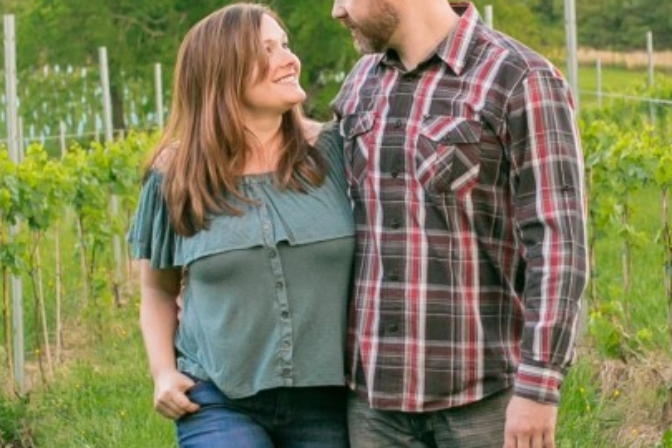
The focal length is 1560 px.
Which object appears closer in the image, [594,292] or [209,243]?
[209,243]

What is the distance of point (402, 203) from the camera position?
334cm

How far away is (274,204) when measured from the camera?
3.44 metres

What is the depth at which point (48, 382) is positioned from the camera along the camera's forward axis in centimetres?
844

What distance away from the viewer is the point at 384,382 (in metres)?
3.30

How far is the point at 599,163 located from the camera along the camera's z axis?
25.1 feet

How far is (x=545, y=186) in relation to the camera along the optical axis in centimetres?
324

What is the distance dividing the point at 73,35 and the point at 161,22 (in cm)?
195

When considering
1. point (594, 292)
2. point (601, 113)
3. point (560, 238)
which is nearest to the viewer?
point (560, 238)

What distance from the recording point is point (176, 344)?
11.7 feet

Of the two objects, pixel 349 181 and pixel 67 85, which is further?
pixel 67 85

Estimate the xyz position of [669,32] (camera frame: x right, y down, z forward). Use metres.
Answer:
(13.67, -7.83, 64.29)

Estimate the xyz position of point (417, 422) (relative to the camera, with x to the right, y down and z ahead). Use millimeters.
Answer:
(176, 430, 3354)

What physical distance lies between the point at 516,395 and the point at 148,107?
1227 inches

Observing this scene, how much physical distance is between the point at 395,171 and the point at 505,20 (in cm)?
3149

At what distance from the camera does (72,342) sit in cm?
1005

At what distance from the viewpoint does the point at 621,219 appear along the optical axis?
319 inches

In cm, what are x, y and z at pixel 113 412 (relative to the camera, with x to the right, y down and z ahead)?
(-107, 91, 748)

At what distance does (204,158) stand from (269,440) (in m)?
0.64

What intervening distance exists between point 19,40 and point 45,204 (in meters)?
25.6

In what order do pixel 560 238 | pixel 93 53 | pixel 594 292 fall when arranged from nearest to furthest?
pixel 560 238
pixel 594 292
pixel 93 53

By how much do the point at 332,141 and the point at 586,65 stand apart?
5513cm
